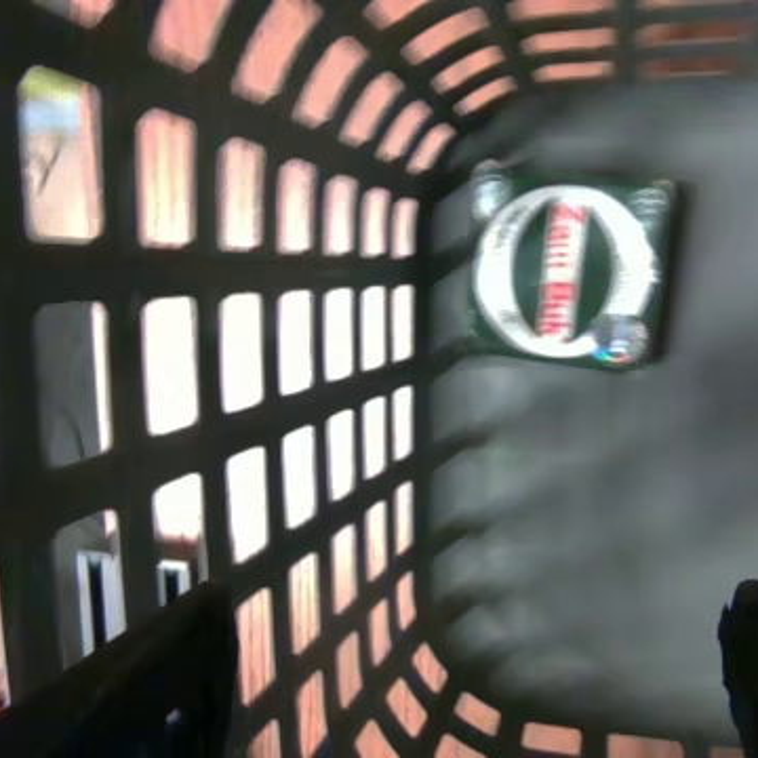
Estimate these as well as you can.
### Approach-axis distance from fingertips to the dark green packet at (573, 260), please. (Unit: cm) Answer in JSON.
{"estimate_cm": 14.5}

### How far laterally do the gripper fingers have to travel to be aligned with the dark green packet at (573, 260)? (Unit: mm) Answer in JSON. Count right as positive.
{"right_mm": 33}

